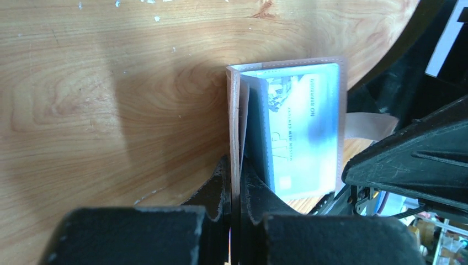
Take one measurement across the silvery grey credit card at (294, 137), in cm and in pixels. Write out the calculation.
Physical size ≈ 9.2 cm
Endpoints: (289, 67), (299, 197)
Size in pixels = √((299 − 289)² + (197 − 67)²) = 130 px
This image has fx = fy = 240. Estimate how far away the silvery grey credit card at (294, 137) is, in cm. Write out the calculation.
Depth = focal length × physical size / size in pixels = 240 × 9.2 / 130 = 17.0 cm
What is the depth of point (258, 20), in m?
0.164
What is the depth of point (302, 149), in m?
0.164
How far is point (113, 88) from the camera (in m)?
0.106
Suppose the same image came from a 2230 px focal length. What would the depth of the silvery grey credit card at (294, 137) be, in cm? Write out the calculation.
Depth = focal length × physical size / size in pixels = 2230 × 9.2 / 130 = 157.8 cm
